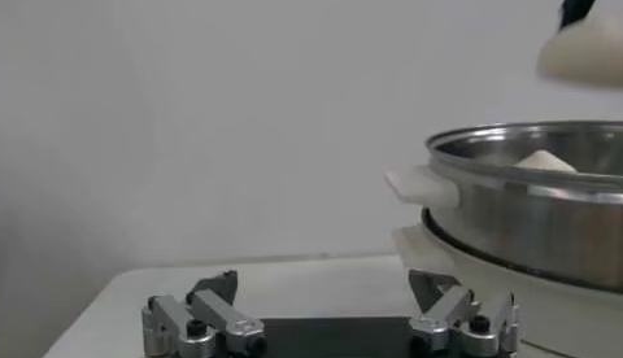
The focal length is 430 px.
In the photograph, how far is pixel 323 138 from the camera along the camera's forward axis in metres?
0.65

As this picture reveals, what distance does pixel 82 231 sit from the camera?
0.66 m

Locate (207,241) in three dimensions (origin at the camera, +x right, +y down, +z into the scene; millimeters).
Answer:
(-166, 100, 674)

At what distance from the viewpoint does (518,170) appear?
27.8 cm

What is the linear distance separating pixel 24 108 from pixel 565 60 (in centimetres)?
67.6

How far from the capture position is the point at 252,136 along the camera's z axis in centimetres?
63.8

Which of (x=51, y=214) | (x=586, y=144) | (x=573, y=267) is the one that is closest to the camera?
(x=573, y=267)

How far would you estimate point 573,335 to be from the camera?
0.907 feet

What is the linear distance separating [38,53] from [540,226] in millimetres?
654

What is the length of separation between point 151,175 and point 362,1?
1.319 feet

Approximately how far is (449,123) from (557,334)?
0.42 m

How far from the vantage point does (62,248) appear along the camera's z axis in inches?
26.08

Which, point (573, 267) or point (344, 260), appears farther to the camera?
point (344, 260)

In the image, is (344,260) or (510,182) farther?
(344,260)

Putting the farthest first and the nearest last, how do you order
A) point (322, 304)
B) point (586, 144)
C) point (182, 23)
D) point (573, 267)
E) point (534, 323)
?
point (182, 23), point (322, 304), point (586, 144), point (534, 323), point (573, 267)

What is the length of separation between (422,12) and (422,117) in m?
0.15

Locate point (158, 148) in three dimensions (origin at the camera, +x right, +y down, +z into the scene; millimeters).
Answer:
(-229, -46, 634)

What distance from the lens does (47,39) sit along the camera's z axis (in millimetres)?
586

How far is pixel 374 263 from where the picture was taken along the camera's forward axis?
25.85 inches

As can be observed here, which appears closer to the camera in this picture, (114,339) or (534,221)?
(534,221)

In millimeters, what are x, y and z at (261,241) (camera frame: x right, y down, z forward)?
(-80, 100, 679)

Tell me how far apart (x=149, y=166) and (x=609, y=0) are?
71.7 cm

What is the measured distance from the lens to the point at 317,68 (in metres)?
0.62
